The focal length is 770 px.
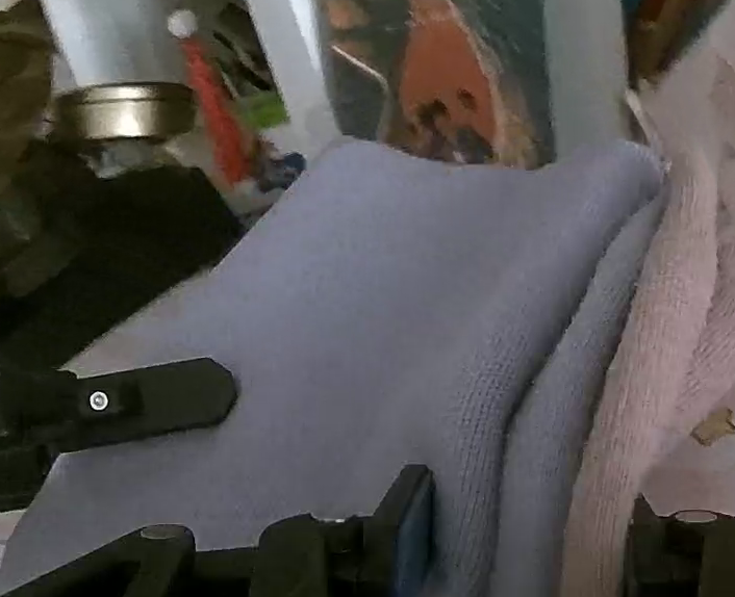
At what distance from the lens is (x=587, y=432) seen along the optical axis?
0.115 meters

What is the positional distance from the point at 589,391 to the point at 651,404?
1.0 centimetres

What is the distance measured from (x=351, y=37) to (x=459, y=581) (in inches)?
13.90

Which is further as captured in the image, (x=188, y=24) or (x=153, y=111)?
(x=153, y=111)

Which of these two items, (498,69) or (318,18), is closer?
(498,69)

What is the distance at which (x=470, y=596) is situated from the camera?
10.9 cm

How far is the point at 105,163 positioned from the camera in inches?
27.74

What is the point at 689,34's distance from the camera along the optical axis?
0.347m

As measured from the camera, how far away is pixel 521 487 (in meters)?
0.112

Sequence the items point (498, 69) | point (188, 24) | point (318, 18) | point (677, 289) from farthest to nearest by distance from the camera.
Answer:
point (188, 24)
point (318, 18)
point (498, 69)
point (677, 289)

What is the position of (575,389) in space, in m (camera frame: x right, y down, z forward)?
(0.032, 0.014, 0.118)

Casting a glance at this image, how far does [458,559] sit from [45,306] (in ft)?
1.701

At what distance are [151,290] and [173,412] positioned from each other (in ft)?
1.421

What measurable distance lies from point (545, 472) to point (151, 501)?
0.116m

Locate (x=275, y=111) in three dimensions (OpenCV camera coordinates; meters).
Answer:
(-0.075, -0.144, 0.595)

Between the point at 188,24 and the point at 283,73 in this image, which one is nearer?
the point at 283,73

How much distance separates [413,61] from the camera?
1.219ft

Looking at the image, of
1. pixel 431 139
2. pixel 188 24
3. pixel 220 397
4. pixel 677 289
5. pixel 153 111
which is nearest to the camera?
pixel 677 289

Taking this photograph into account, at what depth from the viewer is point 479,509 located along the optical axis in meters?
0.113

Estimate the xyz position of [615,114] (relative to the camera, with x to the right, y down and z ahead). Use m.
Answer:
(0.107, -0.082, 0.323)

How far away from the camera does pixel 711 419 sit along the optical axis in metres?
0.259

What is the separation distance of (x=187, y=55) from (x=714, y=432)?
0.460 metres

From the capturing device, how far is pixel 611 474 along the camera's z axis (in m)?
0.107
